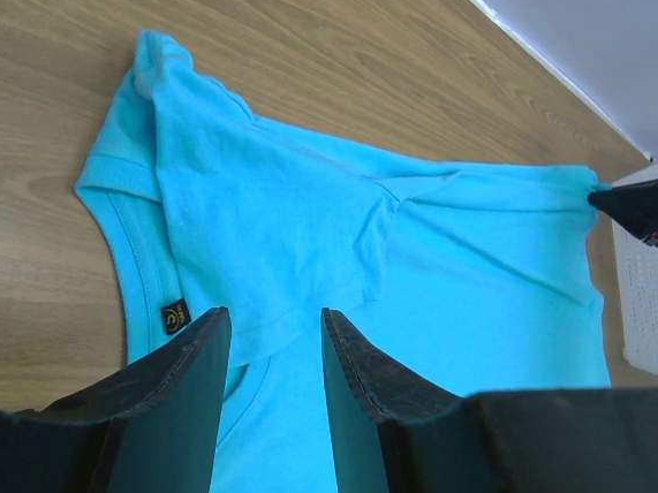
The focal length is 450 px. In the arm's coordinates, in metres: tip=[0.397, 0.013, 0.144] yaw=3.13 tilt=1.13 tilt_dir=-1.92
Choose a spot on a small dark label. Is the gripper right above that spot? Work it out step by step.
Small dark label: pixel (175, 313)
Where the gripper would land: (151, 322)
Offset right in the picture ≈ 0.012 m
Offset up in the picture ≈ 0.005 m
Picture right, in the arm's axes = (cos(yaw), sin(yaw)) = (cos(3.13), sin(3.13)) = (-1.000, 0.012)
Picture up, in the arm's axes = (-sin(yaw), cos(yaw)) = (-0.012, -1.000)
Move = offset right × picture right + offset up × picture up = 0.012 × (-1.000, 0.012) + 0.005 × (-0.012, -1.000) = (-0.012, -0.005) m
New position = tip + move = (0.397, 0.013) + (-0.012, -0.005) = (0.385, 0.008) m
Distance to move = √((-0.012)² + (-0.005)²) = 0.013 m
Lined up (within 0.02 m)? 0.013 < 0.02, so yes
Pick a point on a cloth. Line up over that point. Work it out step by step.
Cloth: pixel (247, 212)
Where the gripper would land: (151, 322)
Offset right in the picture ≈ 0.056 m
Offset up in the picture ≈ 0.071 m
Picture right, in the arm's axes = (cos(yaw), sin(yaw)) = (cos(3.13), sin(3.13)) = (-1.000, 0.012)
Picture up, in the arm's axes = (-sin(yaw), cos(yaw)) = (-0.012, -1.000)
Move = offset right × picture right + offset up × picture up = 0.056 × (-1.000, 0.012) + 0.071 × (-0.012, -1.000) = (-0.057, -0.070) m
New position = tip + move = (0.397, 0.013) + (-0.057, -0.070) = (0.340, -0.057) m
Distance to move = √((-0.057)² + (-0.070)²) = 0.090 m
Lined up before the move (within 0.02 m)? 0.090 ≥ 0.02, so no
